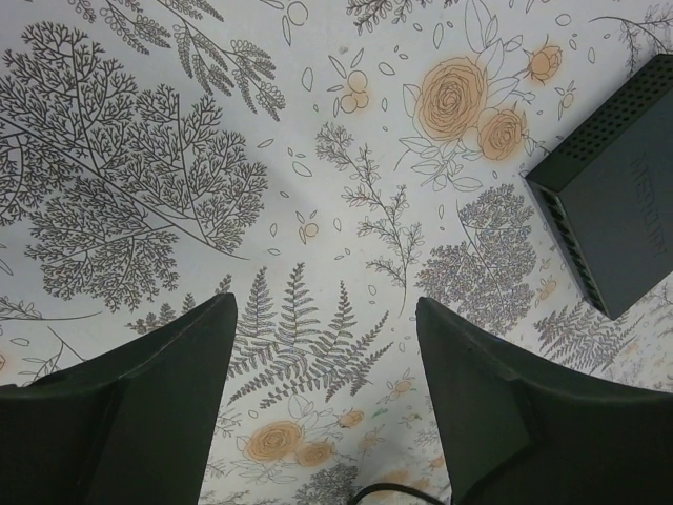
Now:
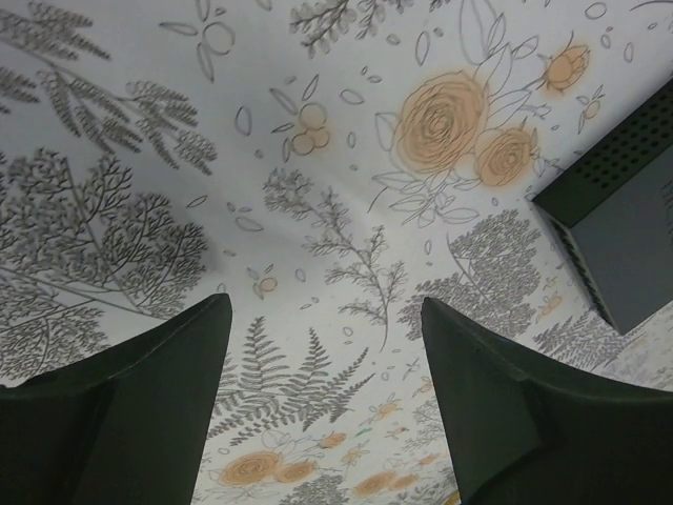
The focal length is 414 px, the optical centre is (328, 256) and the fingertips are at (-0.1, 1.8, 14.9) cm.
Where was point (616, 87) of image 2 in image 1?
[584, 83]
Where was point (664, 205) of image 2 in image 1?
[633, 182]
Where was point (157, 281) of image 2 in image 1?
[224, 213]
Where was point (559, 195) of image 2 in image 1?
[547, 168]
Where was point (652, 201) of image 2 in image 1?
[623, 176]
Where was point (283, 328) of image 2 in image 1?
[318, 278]
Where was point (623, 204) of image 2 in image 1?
[599, 175]
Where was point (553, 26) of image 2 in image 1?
[533, 29]
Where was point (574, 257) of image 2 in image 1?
[564, 230]
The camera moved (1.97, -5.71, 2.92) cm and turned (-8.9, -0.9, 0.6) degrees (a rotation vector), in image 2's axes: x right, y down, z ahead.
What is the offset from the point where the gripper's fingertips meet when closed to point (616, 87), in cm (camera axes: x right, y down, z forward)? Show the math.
Match in image 1: (584, 83)
Lens distortion: small
With the camera's turn undone = (584, 83) rotated by (8.9, 0.9, -0.6) degrees = (613, -4)
Shift in y = -4 - 87 = -91 px
Pixels from centre = -4 - 256 = -260 px
Depth = (focal length * move down - pixels from centre * move ahead) / shift = (414 * (-5.71) - (-260) * 2.92) / (-91) = (-2363.94 - (-759.2)) / (-91) = -1604.74 / (-91) = 17.6 cm
Right of the camera ≈ 12.5 cm
Down from the camera ≈ -7.3 cm
Offset = (right, down, depth) - fingertips = (12.5, -7.3, 17.6) - (-0.1, 1.8, 14.9) = (12.6, -9.1, 2.7) cm
Between the fingers? no
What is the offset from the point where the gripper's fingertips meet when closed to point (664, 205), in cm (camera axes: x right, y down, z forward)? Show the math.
Match in image 1: (633, 182)
Lens distortion: small
With the camera's turn undone = (633, 182) rotated by (8.9, 0.9, -0.6) degrees = (655, 108)
Shift in y = 108 - 205 = -97 px
Pixels from centre = 108 - 256 = -148 px
Depth = (focal length * move down - pixels from centre * move ahead) / shift = (414 * (-5.71) - (-148) * 2.92) / (-97) = (-2363.94 - (-432.16)) / (-97) = -1931.78 / (-97) = 19.9 cm
Right of the camera ≈ 16.4 cm
Down from the camera ≈ -2.5 cm
Offset = (right, down, depth) - fingertips = (16.4, -2.5, 19.9) - (-0.1, 1.8, 14.9) = (16.5, -4.3, 5.0) cm
Between the fingers? no
